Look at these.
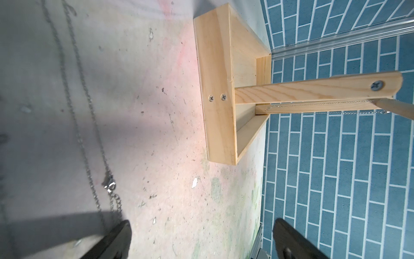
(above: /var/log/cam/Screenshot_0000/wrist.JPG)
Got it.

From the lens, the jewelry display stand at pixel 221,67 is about 14.7 centimetres away.
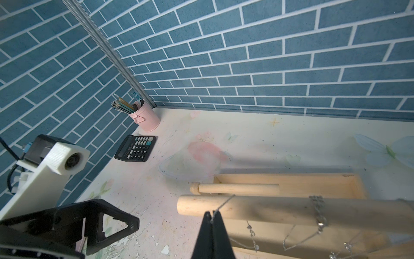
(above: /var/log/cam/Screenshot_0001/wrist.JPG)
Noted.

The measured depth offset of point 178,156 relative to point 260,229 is 22.1 centimetres.
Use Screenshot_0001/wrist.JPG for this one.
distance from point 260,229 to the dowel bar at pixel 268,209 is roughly 25.8 centimetres
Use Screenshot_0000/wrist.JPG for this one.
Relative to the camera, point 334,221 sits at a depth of 55.1 centimetres.
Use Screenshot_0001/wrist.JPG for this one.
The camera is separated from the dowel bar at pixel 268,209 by 11.3 centimetres.
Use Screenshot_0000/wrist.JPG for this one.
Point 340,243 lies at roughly 54.1 centimetres from the camera.
